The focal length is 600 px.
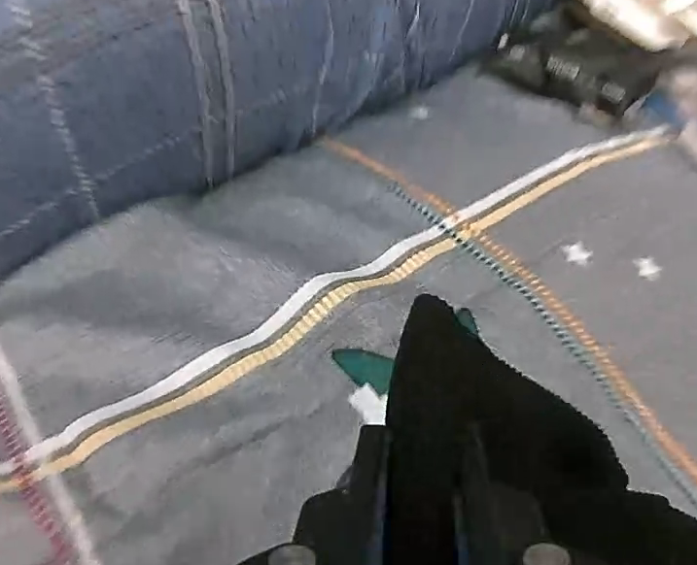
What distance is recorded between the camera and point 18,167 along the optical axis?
240 millimetres

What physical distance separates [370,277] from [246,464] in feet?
0.348

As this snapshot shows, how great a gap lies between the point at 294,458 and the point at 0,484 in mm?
124

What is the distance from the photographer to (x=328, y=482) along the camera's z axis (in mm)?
217

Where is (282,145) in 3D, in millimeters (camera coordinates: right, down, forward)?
(-41, -82, 353)

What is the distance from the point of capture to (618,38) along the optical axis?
40.1 centimetres

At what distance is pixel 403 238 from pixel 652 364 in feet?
0.469

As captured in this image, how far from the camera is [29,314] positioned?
257 mm

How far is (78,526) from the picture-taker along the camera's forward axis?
199mm

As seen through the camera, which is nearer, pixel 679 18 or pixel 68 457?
pixel 68 457

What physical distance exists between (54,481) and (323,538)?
0.174 m

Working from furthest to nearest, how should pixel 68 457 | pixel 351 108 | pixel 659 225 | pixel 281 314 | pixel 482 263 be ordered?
1. pixel 351 108
2. pixel 659 225
3. pixel 482 263
4. pixel 281 314
5. pixel 68 457

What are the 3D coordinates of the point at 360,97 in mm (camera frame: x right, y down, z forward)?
(6, -120, 375)

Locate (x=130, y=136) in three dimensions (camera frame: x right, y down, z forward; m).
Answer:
(-0.108, -0.071, 0.274)

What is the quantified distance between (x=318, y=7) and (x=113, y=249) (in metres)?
0.167

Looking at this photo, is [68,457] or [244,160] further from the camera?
[244,160]

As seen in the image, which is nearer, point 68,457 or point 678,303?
point 68,457

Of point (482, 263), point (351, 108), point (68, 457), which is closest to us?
point (68, 457)

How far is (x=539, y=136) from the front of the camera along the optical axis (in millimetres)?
373

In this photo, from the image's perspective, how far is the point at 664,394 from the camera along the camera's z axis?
262 mm

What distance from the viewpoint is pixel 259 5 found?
27.7 cm

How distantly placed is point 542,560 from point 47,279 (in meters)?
0.268

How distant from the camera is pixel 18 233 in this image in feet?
0.858
